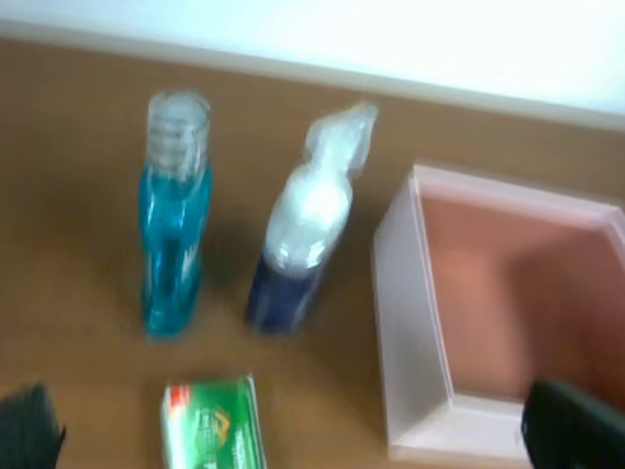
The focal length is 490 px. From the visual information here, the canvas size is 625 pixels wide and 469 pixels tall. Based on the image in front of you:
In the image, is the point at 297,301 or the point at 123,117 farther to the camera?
the point at 123,117

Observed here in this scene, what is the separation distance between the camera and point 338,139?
0.906 feet

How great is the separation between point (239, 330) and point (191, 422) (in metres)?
0.089

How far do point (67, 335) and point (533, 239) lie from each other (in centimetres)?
39.2

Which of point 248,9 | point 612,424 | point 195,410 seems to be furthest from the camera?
point 248,9

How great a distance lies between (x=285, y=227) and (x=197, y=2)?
0.388m

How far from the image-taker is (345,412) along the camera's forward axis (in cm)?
34.8

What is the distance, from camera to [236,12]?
1.879 ft

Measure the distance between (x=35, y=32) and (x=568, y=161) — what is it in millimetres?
659

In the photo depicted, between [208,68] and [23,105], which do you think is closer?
[23,105]

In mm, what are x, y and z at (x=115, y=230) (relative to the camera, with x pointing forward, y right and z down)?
(397, -161, -3)

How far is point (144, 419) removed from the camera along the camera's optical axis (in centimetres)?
31.0

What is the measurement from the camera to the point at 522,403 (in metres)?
0.386

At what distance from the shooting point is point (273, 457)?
0.316 m

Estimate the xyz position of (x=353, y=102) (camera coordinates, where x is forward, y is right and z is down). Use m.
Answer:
(0.602, 0.049, -0.162)

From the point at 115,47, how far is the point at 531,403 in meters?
0.586

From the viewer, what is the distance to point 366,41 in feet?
2.019

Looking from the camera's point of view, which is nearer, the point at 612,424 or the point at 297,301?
the point at 612,424

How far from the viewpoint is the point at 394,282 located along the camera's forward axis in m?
0.389

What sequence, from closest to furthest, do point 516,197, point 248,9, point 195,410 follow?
1. point 195,410
2. point 516,197
3. point 248,9

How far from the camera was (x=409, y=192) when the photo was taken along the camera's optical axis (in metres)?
0.393

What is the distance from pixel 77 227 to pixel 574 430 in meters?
0.387

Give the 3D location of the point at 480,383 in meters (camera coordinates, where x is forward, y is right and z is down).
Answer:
(0.390, 0.132, 0.117)
